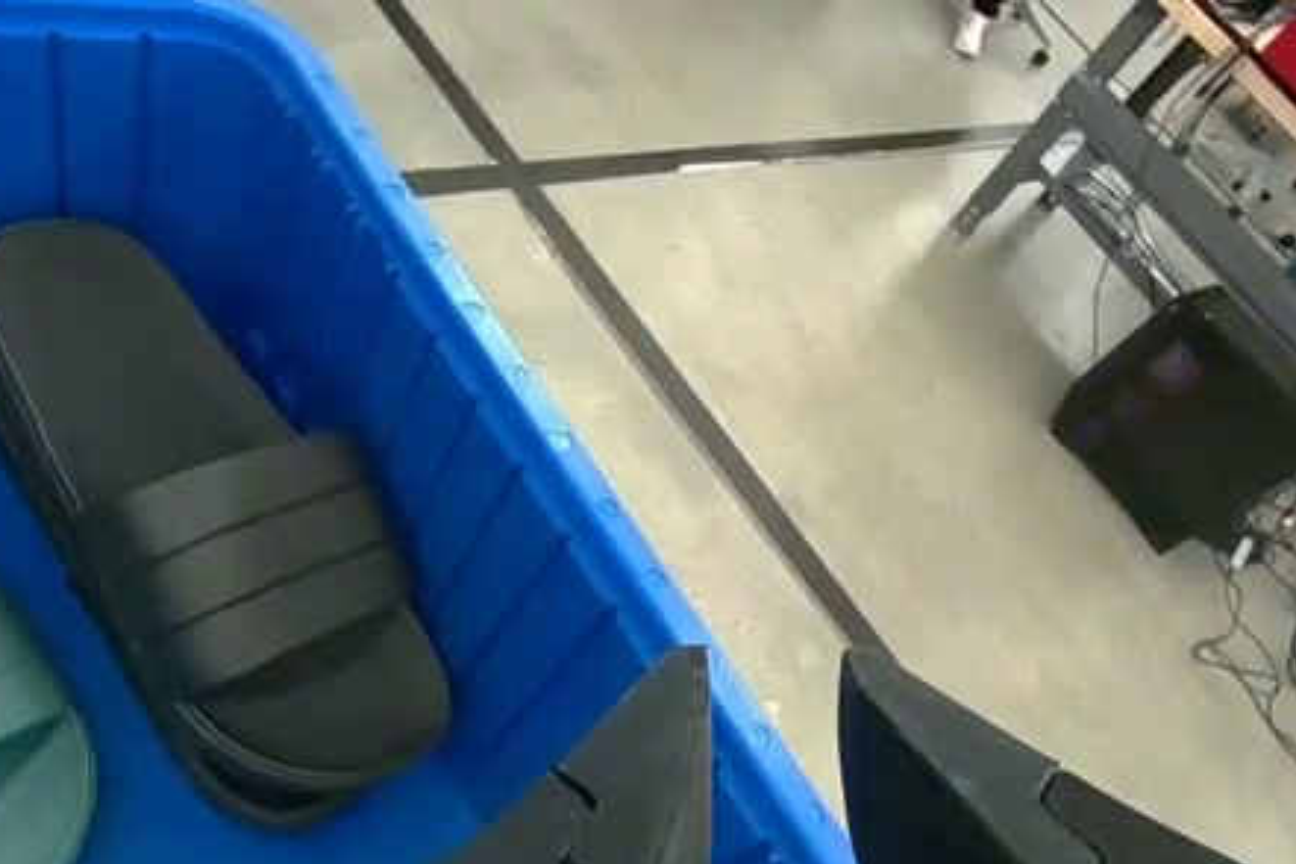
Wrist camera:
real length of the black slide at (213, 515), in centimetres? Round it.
27
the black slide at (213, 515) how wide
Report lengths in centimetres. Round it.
11
